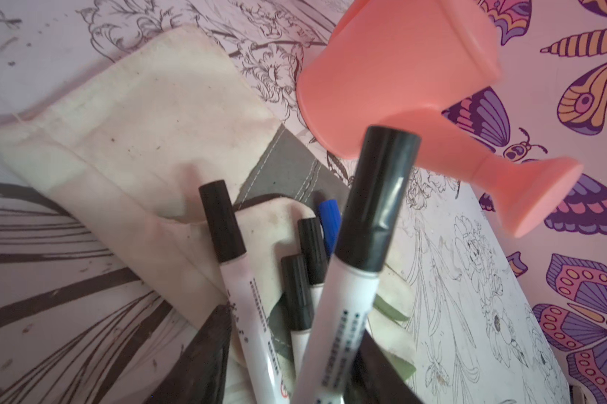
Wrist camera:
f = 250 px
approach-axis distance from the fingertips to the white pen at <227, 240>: 2.8 centimetres
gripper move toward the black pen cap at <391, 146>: right: 2.7 centimetres; up: 6.7 centimetres; back: 0.5 centimetres
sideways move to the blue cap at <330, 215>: right: 3.3 centimetres
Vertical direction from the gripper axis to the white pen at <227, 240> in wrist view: up
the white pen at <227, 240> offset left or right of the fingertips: left: 2.4 centimetres
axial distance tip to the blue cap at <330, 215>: 7.6 centimetres
